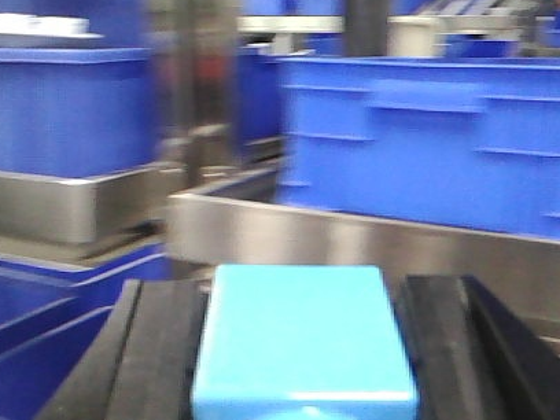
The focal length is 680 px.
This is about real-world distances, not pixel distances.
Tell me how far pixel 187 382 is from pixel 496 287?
1.785 ft

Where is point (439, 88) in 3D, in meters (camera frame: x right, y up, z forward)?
(0.150, 0.114, 0.628)

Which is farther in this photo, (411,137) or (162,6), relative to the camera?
(162,6)

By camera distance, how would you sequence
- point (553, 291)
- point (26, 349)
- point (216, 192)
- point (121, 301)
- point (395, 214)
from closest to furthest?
point (121, 301)
point (553, 291)
point (395, 214)
point (216, 192)
point (26, 349)

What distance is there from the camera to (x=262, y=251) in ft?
2.35

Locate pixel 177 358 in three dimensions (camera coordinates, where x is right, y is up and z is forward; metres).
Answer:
(-0.014, -0.020, 0.096)

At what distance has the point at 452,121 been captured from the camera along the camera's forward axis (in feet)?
2.05

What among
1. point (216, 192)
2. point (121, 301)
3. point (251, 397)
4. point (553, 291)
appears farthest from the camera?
point (216, 192)

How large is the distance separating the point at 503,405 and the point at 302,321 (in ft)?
0.10

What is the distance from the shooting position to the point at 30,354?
1106mm

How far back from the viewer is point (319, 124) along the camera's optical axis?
2.314 ft

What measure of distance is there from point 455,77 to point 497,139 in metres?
0.07

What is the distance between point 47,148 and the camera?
780 millimetres

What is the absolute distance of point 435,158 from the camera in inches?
25.21

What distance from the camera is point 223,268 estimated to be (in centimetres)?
11.8

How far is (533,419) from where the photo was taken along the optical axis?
8.2 centimetres

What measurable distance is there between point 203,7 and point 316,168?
23.8 cm

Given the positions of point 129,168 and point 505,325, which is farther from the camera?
point 129,168

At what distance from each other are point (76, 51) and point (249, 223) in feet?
1.18

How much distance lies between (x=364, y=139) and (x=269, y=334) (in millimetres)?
588

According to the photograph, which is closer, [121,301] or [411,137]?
[121,301]

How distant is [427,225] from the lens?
0.64 metres

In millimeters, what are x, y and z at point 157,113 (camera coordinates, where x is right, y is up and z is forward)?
(-150, 119, 830)
